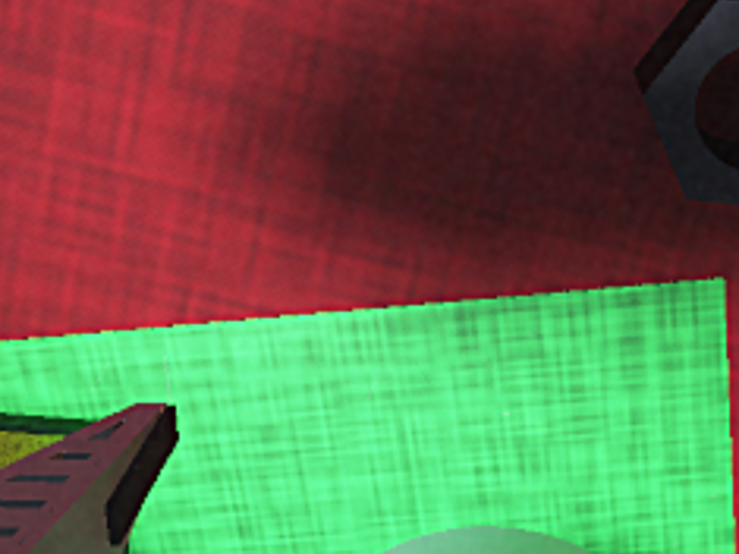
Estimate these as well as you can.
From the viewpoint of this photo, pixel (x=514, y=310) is 22.6 centimetres away.
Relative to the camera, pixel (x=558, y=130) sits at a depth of 20.8 centimetres.
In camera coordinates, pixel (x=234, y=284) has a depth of 23.3 centimetres.
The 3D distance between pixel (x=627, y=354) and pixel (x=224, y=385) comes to 9.0 centimetres.
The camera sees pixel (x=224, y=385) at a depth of 24.3 centimetres.
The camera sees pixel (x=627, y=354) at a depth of 22.6 centimetres.
